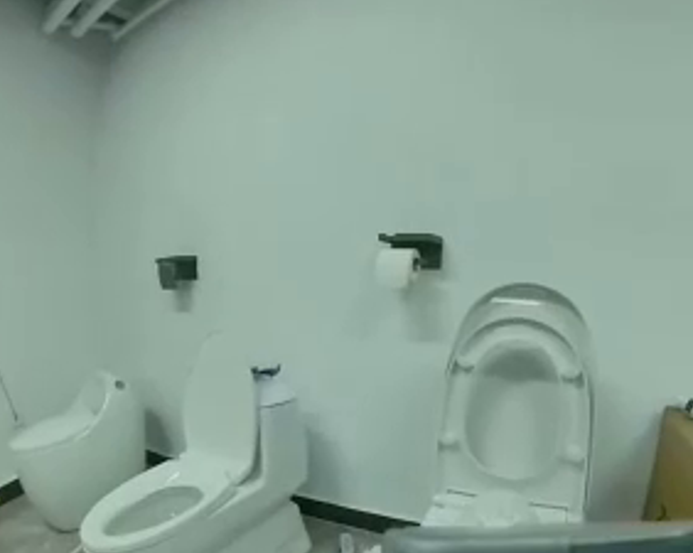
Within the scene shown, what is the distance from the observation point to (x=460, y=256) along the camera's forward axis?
1.119m

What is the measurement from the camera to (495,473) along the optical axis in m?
0.710

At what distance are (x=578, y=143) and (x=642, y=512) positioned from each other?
3.821 feet

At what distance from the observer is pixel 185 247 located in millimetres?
1865

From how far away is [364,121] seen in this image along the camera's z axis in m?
1.337

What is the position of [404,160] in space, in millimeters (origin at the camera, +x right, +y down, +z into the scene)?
(167, -373, 1243)

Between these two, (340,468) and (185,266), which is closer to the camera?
(340,468)

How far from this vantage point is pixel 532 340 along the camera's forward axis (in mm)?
730

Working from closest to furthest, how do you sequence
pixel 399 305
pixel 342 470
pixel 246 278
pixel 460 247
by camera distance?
pixel 460 247 < pixel 399 305 < pixel 342 470 < pixel 246 278

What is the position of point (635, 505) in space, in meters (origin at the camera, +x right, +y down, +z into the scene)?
(0.842, 0.682, 0.741)

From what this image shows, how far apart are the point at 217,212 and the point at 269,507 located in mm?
1188

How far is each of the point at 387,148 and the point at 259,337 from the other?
860mm

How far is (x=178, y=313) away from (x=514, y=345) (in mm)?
1604

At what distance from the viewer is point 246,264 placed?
64.05 inches

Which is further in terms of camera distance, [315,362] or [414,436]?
[315,362]

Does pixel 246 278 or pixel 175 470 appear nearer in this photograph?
pixel 175 470

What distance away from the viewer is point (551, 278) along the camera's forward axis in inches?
37.59

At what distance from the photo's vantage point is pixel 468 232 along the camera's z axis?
110.9 cm

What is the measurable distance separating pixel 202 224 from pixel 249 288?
0.409 metres

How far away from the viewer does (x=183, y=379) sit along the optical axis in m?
1.876

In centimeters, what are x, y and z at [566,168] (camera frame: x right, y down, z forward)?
(57.8, -34.3, 95.0)

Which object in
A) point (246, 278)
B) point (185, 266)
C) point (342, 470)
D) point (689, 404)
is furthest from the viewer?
point (185, 266)

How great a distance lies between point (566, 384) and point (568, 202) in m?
0.549
